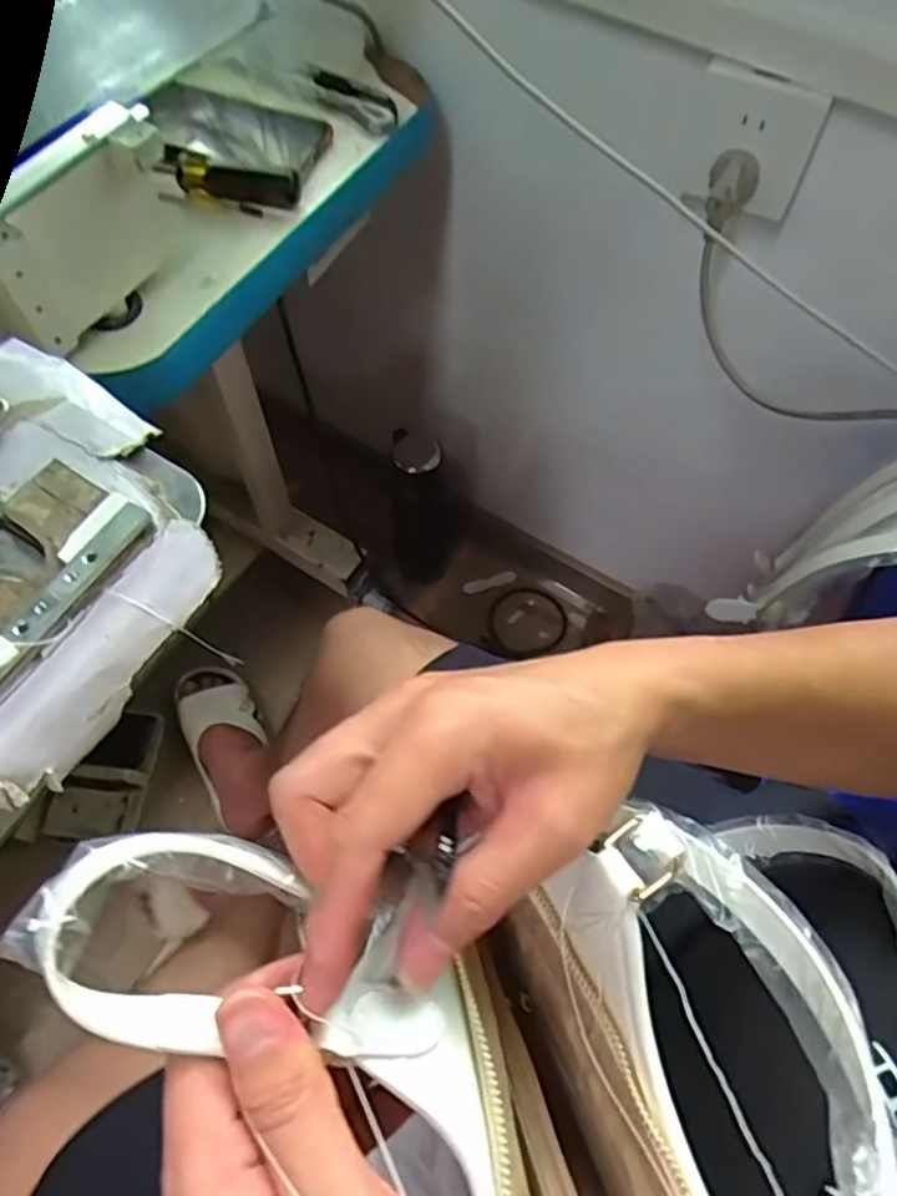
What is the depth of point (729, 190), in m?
0.544
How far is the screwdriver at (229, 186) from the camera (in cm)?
56.4
